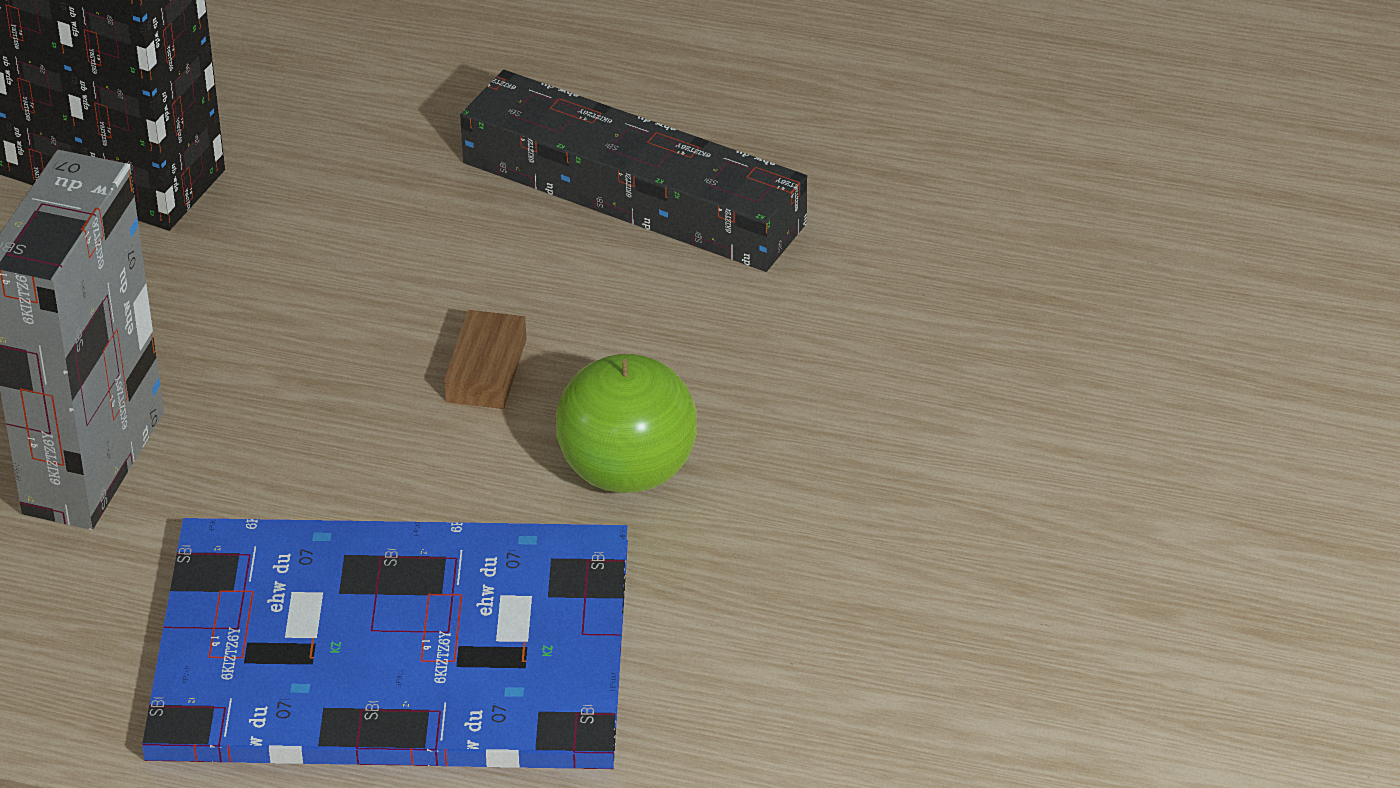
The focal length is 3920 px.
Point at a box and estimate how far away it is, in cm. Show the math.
Location: (635, 169)
Edge pixels: (466, 109), (801, 229)
Size in the image = √((801 − 466)² + (229 − 109)²) = 356 px
Physical size ≈ 20.3 cm
Depth = focal length × physical size ÷ size in the image = 3920 × 20.3 ÷ 356 = 223.5 cm
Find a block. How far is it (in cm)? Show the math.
Location: (485, 359)
Edge pixels: (455, 349), (516, 369)
Size in the image = √((516 − 455)² + (369 − 349)²) = 64 px
Physical size ≈ 3.6 cm
Depth = focal length × physical size ÷ size in the image = 3920 × 3.6 ÷ 64 = 220.5 cm
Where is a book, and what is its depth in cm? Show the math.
Location: (391, 644)
Edge pixels: (161, 639), (620, 647)
Size in the image = √((620 − 161)² + (647 − 639)²) = 459 px
Physical size ≈ 22.8 cm
Depth = focal length × physical size ÷ size in the image = 3920 × 22.8 ÷ 459 = 194.7 cm
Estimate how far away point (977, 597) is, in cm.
197.9
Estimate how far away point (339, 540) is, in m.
1.996
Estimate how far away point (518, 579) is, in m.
1.974
